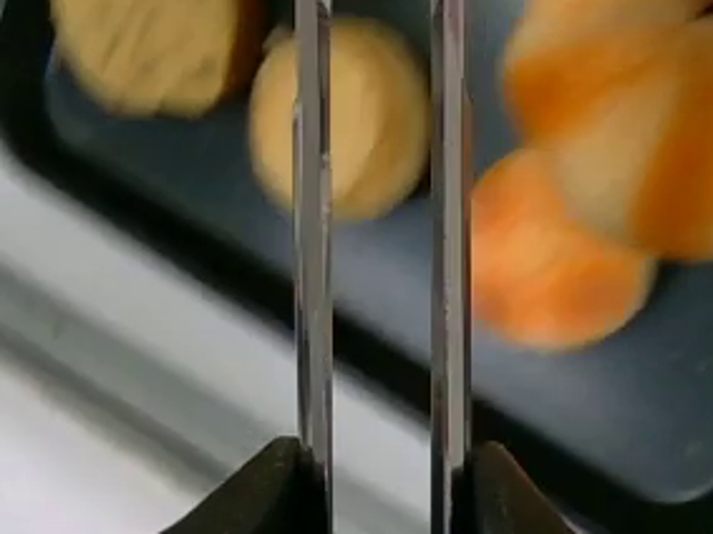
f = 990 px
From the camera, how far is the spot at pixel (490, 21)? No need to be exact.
Approximately 13 in.
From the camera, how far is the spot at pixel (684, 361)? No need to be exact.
Approximately 13 in.
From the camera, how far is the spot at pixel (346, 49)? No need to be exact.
Approximately 13 in.
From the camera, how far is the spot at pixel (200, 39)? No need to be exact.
Approximately 14 in.
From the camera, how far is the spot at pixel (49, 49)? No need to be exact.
Approximately 17 in.
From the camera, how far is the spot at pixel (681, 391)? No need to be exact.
Approximately 13 in.
